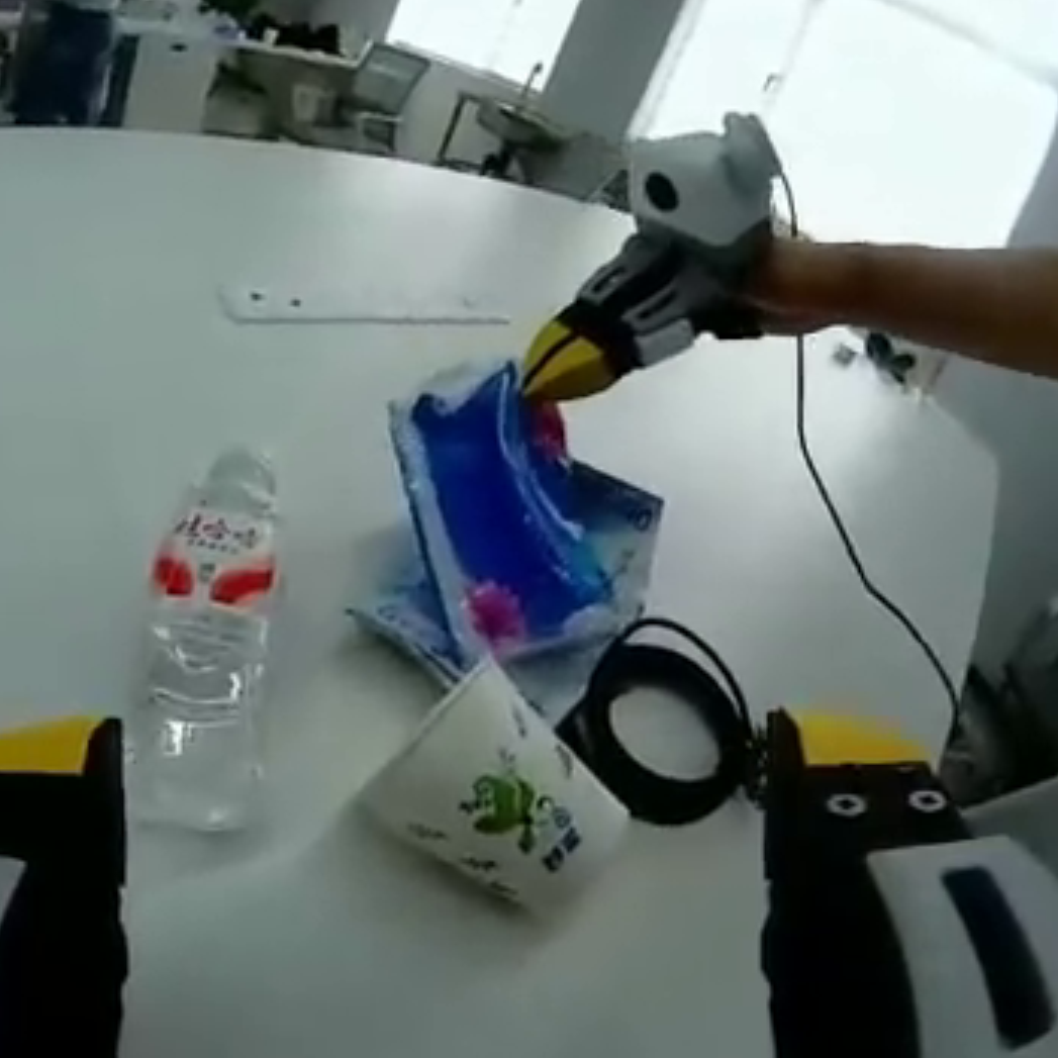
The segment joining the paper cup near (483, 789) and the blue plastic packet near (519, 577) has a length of 125mm.
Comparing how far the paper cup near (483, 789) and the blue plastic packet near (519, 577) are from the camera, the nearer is the paper cup.
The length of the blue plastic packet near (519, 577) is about 140mm.
